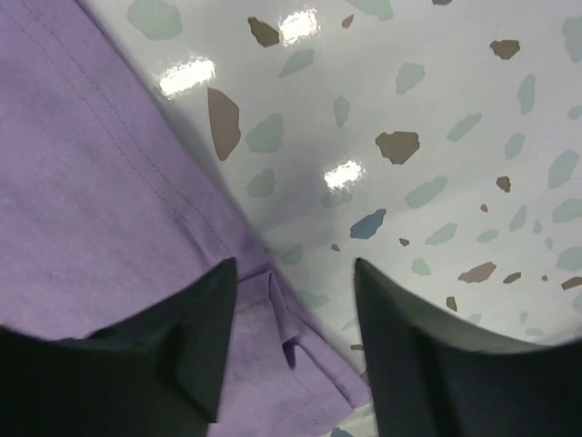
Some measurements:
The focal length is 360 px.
distance left right from fingers to the cloth near <114, 220>?
A) 76 mm to the right
B) 76 mm to the left
B)

From the camera, how far is the cloth near <114, 220>?
A) 1200 mm
B) 149 mm
C) 299 mm
D) 599 mm
B)

